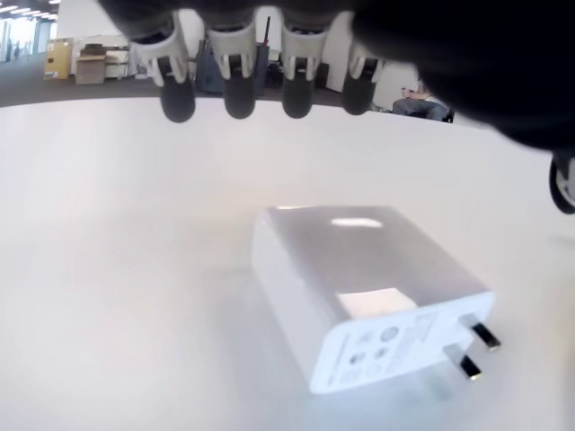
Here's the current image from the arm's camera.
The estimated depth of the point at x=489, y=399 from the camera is 9.3 centimetres.
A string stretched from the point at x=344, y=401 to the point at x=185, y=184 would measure 16.0 centimetres.
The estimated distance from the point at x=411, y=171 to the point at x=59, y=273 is 28.8 centimetres.
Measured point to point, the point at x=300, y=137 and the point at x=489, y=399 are 30.2 centimetres apart.
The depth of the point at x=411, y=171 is 32.0 centimetres.
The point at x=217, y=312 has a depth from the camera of 11.9 centimetres.
